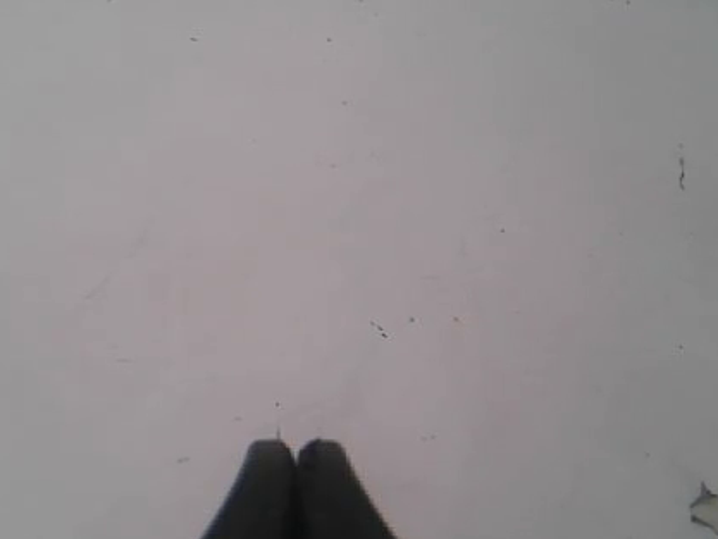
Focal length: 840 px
the point at x=503, y=388-to-point at x=567, y=123 depth gap	14.0 centimetres
the point at x=38, y=377 depth estimate	29.0 centimetres
the point at x=677, y=345 minus the point at x=653, y=527 depth	6.9 centimetres
3D dist the point at x=653, y=527 to the point at x=257, y=69	28.6 centimetres
